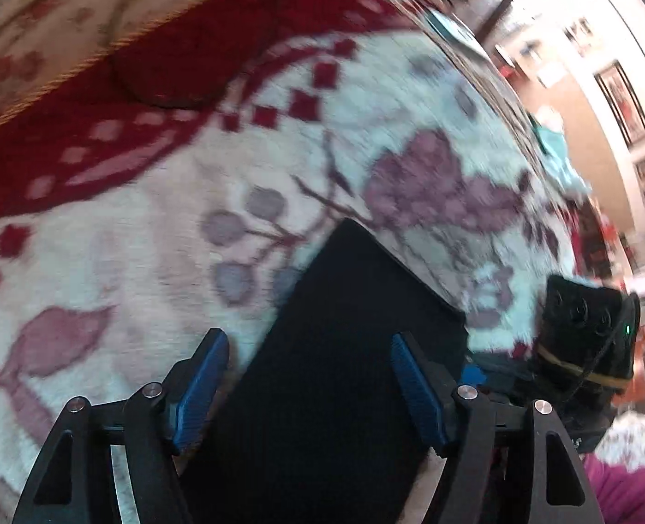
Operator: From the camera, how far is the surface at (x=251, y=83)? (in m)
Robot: 0.182 m.
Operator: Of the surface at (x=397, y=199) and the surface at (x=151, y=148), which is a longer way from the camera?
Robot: The surface at (x=397, y=199).
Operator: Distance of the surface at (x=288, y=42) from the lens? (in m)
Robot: 0.173 m.
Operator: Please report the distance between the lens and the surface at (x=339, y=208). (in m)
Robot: 0.193 m.
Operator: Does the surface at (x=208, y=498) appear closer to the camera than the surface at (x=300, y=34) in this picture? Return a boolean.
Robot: True
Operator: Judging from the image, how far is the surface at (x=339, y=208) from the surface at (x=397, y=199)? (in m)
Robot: 0.046 m.
